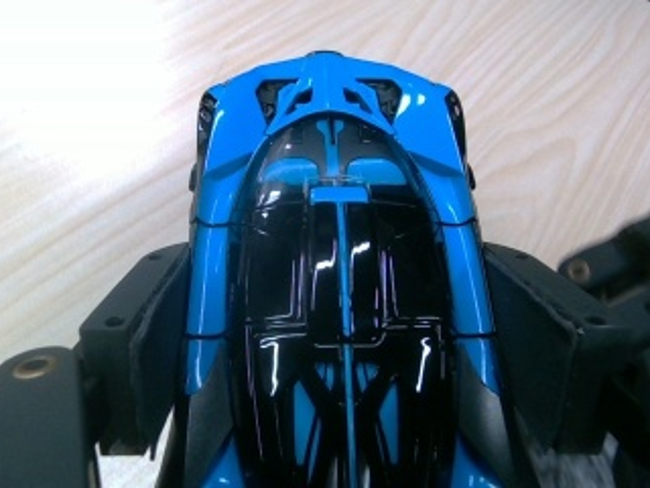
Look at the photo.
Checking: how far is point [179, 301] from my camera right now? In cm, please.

About 7.8cm

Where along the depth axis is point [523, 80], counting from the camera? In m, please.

About 0.283m

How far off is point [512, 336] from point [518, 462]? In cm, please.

About 2.0cm

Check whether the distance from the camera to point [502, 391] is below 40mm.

No

